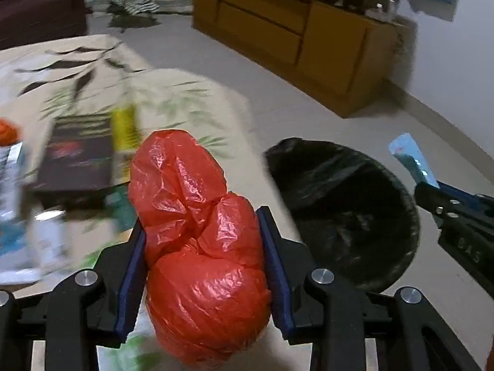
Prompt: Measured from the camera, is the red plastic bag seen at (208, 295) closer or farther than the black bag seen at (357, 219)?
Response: closer

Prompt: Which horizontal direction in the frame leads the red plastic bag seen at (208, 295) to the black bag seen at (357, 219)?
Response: right

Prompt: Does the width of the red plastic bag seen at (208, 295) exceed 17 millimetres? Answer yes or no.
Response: Yes

